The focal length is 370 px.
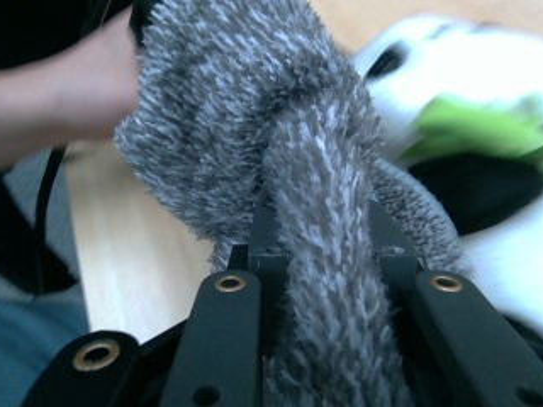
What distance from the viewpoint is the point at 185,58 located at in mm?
101

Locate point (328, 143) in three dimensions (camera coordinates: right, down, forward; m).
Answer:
(0.013, -0.014, 0.086)

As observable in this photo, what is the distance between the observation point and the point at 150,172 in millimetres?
120

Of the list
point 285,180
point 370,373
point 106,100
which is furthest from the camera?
point 106,100

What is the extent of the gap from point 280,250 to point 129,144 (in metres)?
0.06

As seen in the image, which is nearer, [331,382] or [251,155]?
[331,382]

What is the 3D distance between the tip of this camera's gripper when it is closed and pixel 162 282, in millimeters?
173

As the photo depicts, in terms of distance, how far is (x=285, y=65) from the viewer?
3.59 inches

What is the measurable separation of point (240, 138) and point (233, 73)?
0.02 metres

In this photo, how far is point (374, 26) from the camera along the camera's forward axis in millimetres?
328

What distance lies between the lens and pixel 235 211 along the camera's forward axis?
11.7 centimetres

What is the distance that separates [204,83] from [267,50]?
0.02 metres

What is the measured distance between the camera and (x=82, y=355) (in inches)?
2.29

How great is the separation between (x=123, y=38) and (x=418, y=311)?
9.11 inches

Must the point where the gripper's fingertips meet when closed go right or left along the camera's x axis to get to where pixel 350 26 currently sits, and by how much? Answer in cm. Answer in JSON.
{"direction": "right", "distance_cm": 6.0}

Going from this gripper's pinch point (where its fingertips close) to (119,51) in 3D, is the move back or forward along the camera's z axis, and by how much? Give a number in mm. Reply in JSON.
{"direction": "forward", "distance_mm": 116}

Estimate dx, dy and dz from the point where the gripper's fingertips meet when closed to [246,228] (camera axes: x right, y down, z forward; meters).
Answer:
(-0.021, 0.002, 0.009)

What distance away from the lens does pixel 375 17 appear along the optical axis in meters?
0.33

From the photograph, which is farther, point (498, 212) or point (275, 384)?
point (498, 212)

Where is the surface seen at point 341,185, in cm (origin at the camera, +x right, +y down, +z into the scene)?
(1.6, -0.4, 8.2)

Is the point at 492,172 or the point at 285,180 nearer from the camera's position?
the point at 285,180

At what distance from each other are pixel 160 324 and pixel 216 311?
195 mm

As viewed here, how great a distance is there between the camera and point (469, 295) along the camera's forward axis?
0.219 feet

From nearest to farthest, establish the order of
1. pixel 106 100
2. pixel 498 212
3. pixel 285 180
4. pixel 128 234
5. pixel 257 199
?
pixel 285 180, pixel 257 199, pixel 498 212, pixel 106 100, pixel 128 234

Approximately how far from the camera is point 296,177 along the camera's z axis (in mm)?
85

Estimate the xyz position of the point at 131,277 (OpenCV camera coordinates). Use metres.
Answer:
(-0.097, 0.051, 0.261)

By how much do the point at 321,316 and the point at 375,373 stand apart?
14 millimetres
